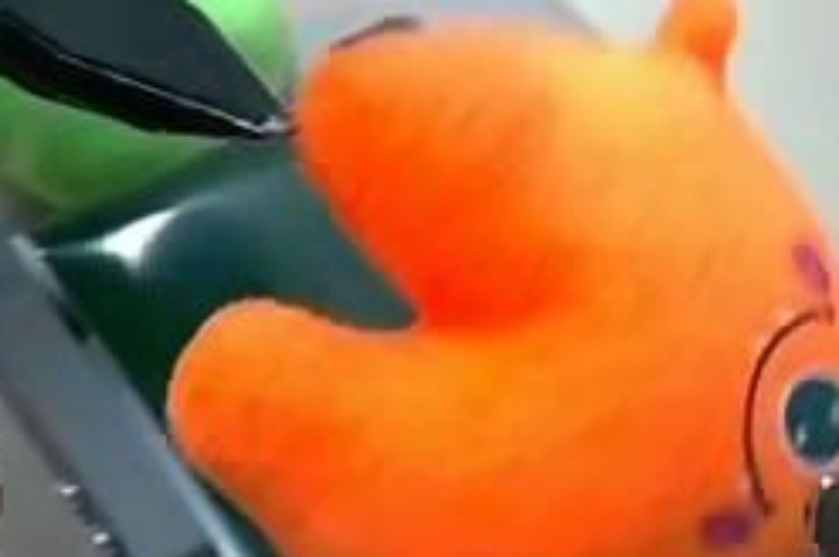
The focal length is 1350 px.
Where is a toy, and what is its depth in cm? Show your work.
Location: (619, 399)
Edge pixels: (198, 466), (811, 215)
Size in pixels = √((811 - 198)² + (466 - 215)²) = 662 px
True size ≈ 10.0 cm
Depth = focal length · true size / size in pixels = 1350 · 10.0 / 662 = 20.4 cm
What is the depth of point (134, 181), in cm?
30.0
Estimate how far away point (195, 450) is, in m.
0.192
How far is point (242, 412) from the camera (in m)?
0.186
